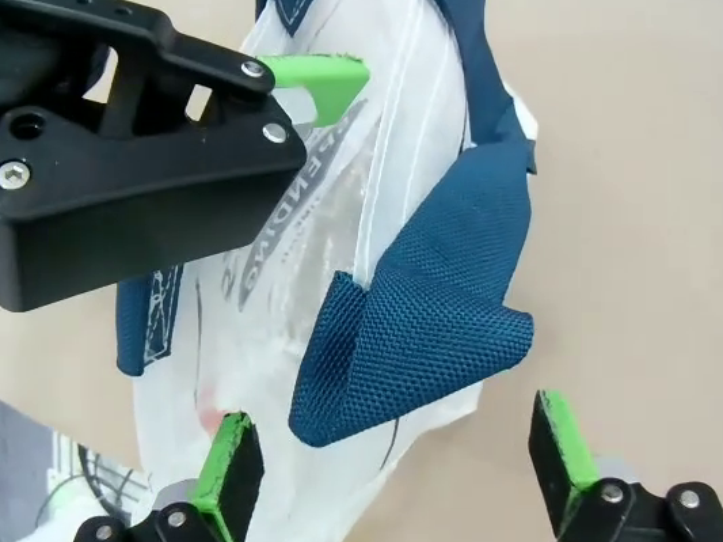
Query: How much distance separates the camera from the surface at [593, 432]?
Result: 13.7 in
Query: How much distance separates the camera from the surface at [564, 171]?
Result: 14.6 in
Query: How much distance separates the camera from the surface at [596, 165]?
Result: 14.4 in
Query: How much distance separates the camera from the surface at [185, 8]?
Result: 19.0 in
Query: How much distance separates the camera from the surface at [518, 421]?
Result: 14.2 in
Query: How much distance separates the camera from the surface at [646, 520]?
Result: 3.3 in
